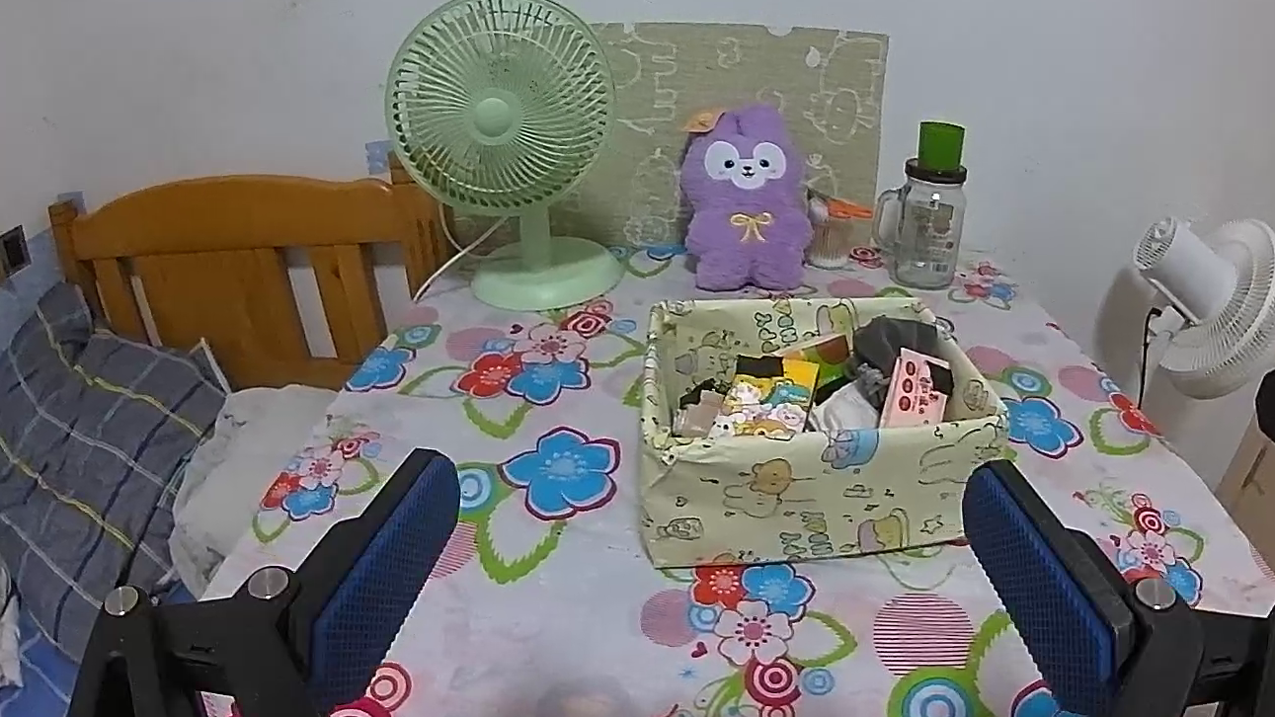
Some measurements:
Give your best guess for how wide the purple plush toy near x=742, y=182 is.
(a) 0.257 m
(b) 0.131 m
(b) 0.131 m
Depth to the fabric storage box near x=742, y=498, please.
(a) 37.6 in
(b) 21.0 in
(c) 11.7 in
(c) 11.7 in
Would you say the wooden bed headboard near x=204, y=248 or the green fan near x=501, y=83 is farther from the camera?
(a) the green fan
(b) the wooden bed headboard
(b) the wooden bed headboard
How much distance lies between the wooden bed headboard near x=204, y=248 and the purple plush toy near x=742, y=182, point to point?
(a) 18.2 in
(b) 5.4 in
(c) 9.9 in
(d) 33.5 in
(d) 33.5 in
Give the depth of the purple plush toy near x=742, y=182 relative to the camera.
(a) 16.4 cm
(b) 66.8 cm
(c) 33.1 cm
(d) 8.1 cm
(b) 66.8 cm
